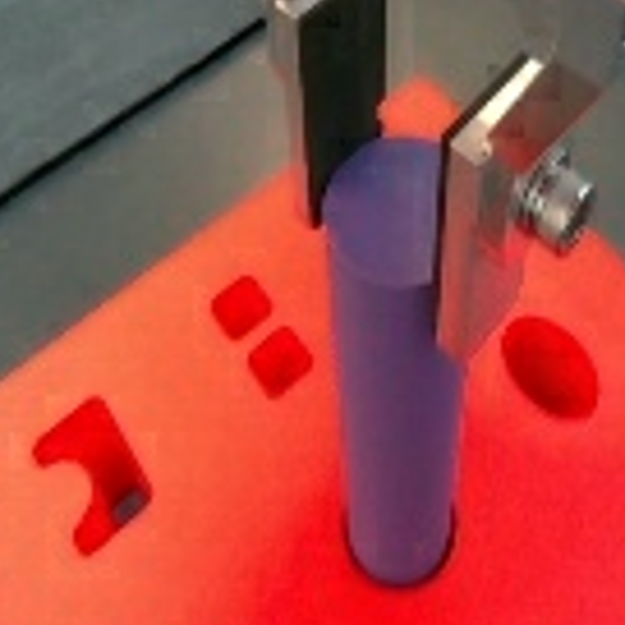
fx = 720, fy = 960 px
Let me know the depth of pixel x=411, y=75. I need it in inches. Roughly is fine. Reply in plain English. About 16 in.
Tell me whether pixel x=346, y=163 is closer to the camera than pixel x=296, y=480. (yes/no) Yes.
Is pixel x=489, y=199 or pixel x=209, y=218 the nearer one? Reply in plain English. Pixel x=489, y=199, by the look of it.
Which is farther away in this picture, pixel x=512, y=222 or pixel x=374, y=259? Reply in plain English. That's pixel x=374, y=259.
